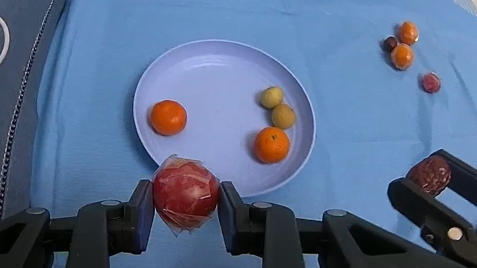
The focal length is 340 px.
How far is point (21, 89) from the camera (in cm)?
32.7
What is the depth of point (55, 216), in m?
0.293
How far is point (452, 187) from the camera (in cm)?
14.9
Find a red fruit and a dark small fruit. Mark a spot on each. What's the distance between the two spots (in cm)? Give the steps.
Red fruit: pixel (186, 189), depth ≈ 13.3 cm
Dark small fruit: pixel (432, 175), depth ≈ 14.4 cm
Difference in the image plane ≈ 12.9 cm
Depth difference = 14.4 - 13.3 = 1.1 cm
Straight-line distance = √(difference in the image plane² + depth difference²) = √(12.9² + 1.1²) = 12.9 cm
